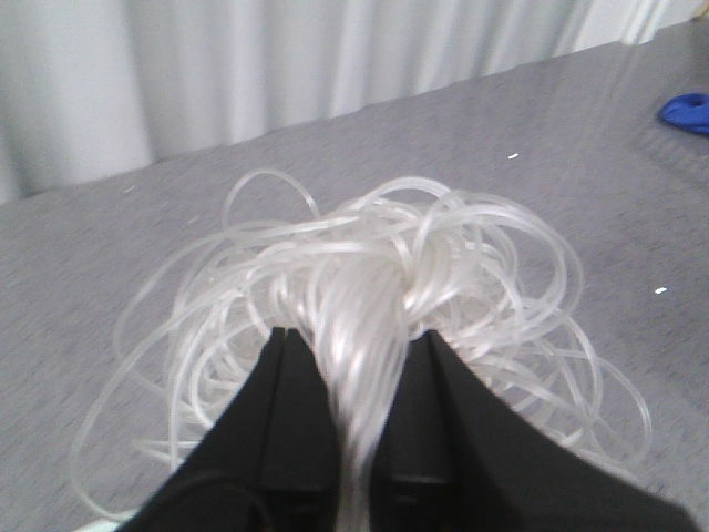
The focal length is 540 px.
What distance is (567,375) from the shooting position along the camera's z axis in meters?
0.430

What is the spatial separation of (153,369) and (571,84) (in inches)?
27.27

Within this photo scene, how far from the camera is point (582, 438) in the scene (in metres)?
0.391

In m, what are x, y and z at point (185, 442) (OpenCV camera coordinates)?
(-0.111, 0.131, 0.356)

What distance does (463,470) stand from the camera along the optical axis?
0.076 meters

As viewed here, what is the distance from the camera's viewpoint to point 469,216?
170 millimetres

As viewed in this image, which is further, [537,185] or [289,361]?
[537,185]

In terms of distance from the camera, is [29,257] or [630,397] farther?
[29,257]

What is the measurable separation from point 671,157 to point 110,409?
0.671 meters

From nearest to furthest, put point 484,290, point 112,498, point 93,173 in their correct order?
point 484,290, point 112,498, point 93,173

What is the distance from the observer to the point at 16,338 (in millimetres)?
404

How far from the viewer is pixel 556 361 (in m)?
0.438

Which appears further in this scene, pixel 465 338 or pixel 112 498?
pixel 112 498

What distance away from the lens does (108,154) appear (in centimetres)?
54.1

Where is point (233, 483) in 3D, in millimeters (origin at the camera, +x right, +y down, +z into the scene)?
(-15, 30, 68)

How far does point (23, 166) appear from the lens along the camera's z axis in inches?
20.33

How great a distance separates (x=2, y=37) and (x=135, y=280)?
0.225m

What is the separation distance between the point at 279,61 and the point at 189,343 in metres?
0.448

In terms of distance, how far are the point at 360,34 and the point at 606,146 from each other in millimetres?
336

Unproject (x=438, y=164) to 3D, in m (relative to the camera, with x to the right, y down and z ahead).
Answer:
(0.095, -0.088, 0.625)

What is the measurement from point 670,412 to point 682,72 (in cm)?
66.0

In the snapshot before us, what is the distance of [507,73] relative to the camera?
2.653 feet

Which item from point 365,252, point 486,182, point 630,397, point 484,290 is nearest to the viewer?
point 365,252
